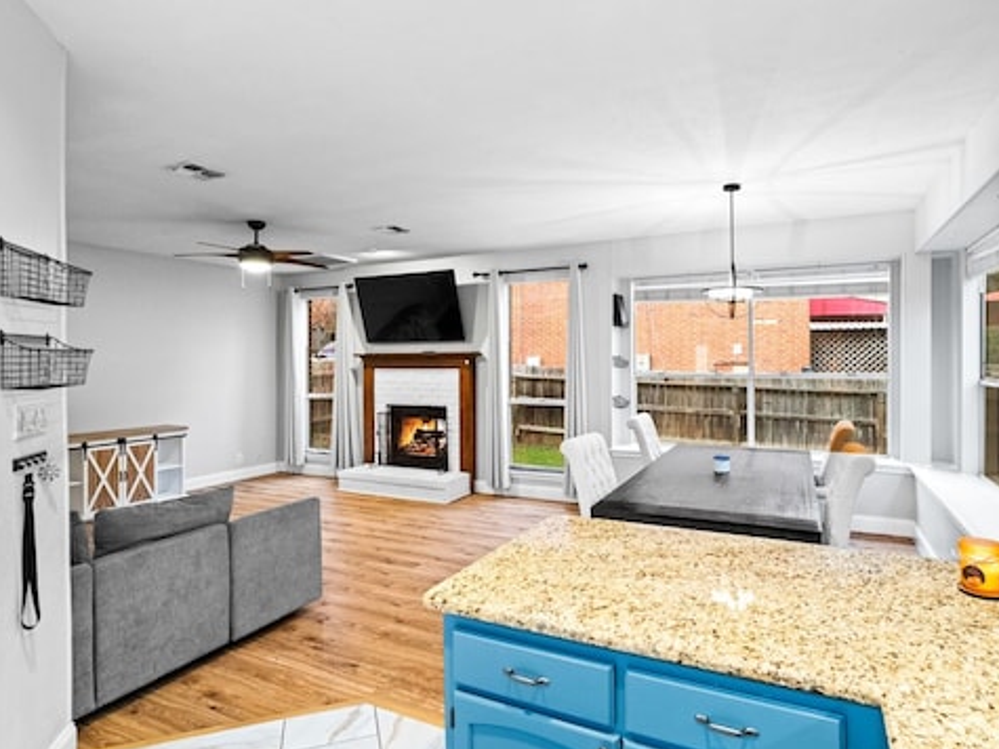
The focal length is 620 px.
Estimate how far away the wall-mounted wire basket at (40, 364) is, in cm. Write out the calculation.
Endpoints: (0, 359), (91, 359)
Actual span ≈ 29.2 cm
Apparent span = 91 − 0 = 91 px
Distance = focal length × actual span / apparent span = 620 × 29.2 / 91 = 198.9 cm
